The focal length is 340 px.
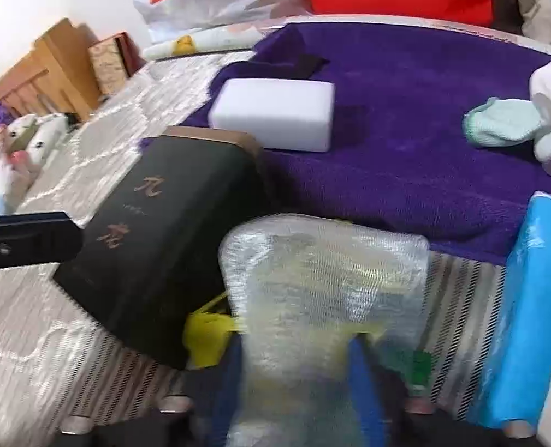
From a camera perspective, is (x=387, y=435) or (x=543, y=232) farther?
(x=543, y=232)

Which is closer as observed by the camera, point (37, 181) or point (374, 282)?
point (374, 282)

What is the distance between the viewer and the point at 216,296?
165 mm

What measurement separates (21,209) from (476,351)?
20.02 inches

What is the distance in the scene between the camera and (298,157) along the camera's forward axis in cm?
18.2

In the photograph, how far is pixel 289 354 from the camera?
10.7 centimetres

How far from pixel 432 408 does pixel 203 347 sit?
0.097m

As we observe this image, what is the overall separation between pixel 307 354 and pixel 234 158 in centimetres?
10.2

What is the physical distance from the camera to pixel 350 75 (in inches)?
11.07

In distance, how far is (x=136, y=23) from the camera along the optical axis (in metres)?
0.652

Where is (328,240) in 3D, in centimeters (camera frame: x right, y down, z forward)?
(2.0, 0.6, 12.4)

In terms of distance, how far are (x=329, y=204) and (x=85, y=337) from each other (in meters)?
0.190

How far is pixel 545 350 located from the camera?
75mm

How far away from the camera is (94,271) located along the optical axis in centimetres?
14.5

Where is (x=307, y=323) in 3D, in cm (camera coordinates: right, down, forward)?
(1.1, 3.4, 11.1)

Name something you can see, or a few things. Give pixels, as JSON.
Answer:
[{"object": "clear bubble-wrap pouch", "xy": [319, 277]}]

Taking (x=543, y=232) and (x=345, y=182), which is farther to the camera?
(x=345, y=182)

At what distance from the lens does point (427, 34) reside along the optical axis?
0.823 ft
